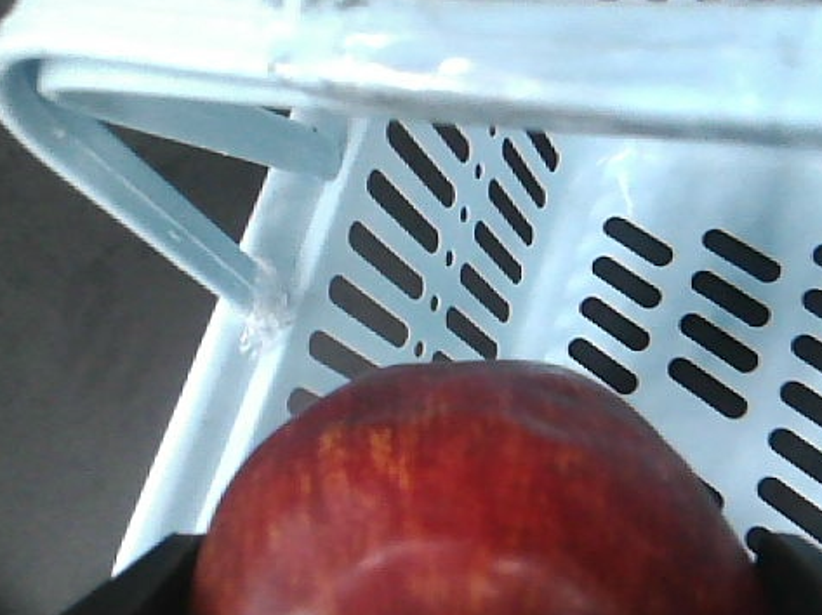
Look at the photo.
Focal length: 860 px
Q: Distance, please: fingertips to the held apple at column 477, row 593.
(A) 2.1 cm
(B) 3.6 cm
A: (A)
